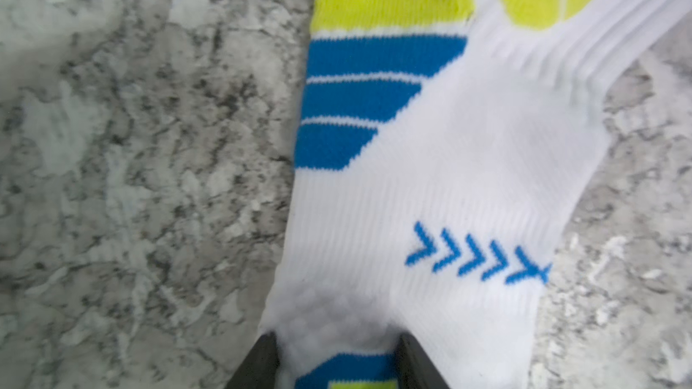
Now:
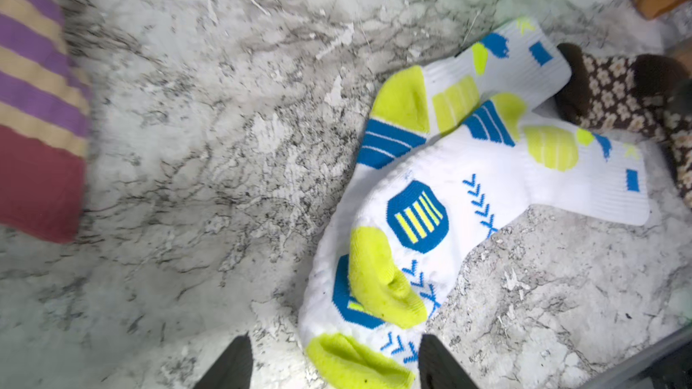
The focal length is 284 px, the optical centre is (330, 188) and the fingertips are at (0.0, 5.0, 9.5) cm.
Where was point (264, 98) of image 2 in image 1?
[36, 53]
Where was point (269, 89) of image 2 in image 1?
[41, 28]
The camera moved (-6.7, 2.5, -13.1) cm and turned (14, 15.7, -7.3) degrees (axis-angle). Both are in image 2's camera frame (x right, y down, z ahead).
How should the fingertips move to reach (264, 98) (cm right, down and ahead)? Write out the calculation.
In image 1: (36, 53)
Lens distortion: small
Without the rotation = (36, 53) rotated by (-14, -15.7, 7.3) degrees = (-109, 45)
Parallax in x = -109 - 264 = -373 px
Pixels from centre = -109 - 330 = -439 px
Depth = (focal length · move right - pixels from centre · move ahead) / parallax = (284 · (-6.7) - (-439) · (-13.1)) / (-373) = (-1902.8 - 5750.9) / (-373) = -7653.7 / (-373) = 20.5 cm
Right of the camera ≈ -4.8 cm
Down from the camera ≈ -6.1 cm
Offset = (right, down, depth) - fingertips = (-4.8, -6.1, 20.5) - (0.0, 5.0, 9.5) = (-4.8, -11.1, 11.0) cm
Between the fingers? no
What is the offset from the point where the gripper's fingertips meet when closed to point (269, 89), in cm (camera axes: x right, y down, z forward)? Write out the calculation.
In image 1: (41, 28)
Lens distortion: small
Without the rotation = (41, 28) rotated by (-14, -15.7, 7.3) degrees = (-86, 22)
Parallax in x = -86 - 269 = -355 px
Pixels from centre = -86 - 330 = -416 px
Depth = (focal length · move right - pixels from centre · move ahead) / parallax = (284 · (-6.7) - (-416) · (-13.1)) / (-355) = (-1902.8 - 5449.6) / (-355) = -7352.4 / (-355) = 20.7 cm
Right of the camera ≈ -4.5 cm
Down from the camera ≈ -6.7 cm
Offset = (right, down, depth) - fingertips = (-4.5, -6.7, 20.7) - (0.0, 5.0, 9.5) = (-4.5, -11.7, 11.2) cm
Between the fingers? no
